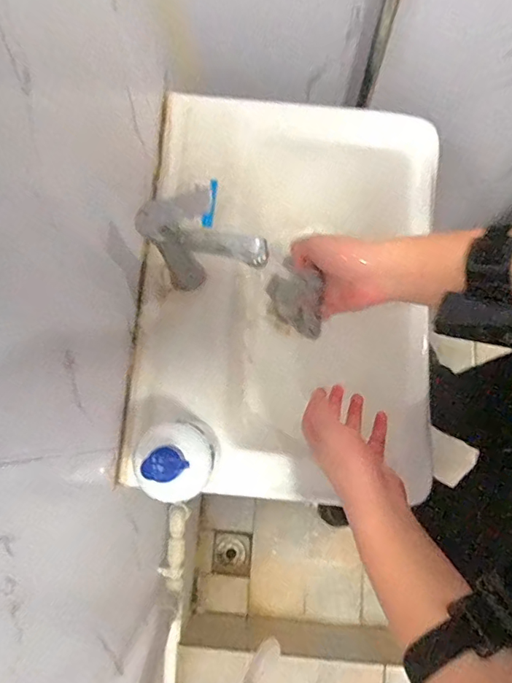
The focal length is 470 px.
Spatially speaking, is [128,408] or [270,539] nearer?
[128,408]

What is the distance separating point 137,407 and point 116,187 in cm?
24.9

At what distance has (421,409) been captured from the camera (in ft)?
1.87

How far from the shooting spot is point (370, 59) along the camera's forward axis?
2.120 feet

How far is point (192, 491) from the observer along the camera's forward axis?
43.7 cm

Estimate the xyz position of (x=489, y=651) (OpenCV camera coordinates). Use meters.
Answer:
(0.155, 0.205, 0.311)

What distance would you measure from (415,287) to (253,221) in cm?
31.8

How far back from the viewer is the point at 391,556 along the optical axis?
1.201ft

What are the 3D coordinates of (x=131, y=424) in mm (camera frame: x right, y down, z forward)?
(-145, 96, 547)

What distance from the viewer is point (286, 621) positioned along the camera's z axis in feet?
4.06

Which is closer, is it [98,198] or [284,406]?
[98,198]

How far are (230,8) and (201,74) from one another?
9.1 cm

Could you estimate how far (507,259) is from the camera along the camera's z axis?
0.38m

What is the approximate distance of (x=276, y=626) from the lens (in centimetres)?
122.8

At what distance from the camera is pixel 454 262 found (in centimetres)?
39.8

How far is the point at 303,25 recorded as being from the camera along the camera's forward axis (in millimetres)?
601

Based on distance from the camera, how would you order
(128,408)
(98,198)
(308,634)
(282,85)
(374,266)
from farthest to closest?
(308,634), (282,85), (128,408), (98,198), (374,266)

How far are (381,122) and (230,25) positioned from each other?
0.755 feet

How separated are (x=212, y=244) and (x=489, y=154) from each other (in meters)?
0.67

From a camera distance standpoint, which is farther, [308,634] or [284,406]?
[308,634]

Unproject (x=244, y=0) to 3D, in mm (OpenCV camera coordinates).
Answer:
(-14, -416, 573)

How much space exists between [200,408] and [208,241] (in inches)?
8.11

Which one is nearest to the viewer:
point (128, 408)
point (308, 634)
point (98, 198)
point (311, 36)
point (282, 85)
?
point (98, 198)
